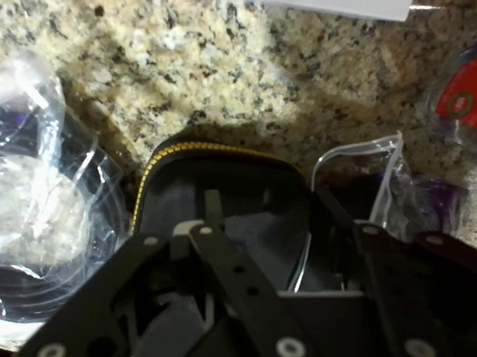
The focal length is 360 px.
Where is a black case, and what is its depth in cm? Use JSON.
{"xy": [219, 176], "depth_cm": 18.1}
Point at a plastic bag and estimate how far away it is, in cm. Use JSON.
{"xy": [5, 216], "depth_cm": 21.8}
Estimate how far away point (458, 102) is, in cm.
22.0
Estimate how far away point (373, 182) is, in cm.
25.1
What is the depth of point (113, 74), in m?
0.201
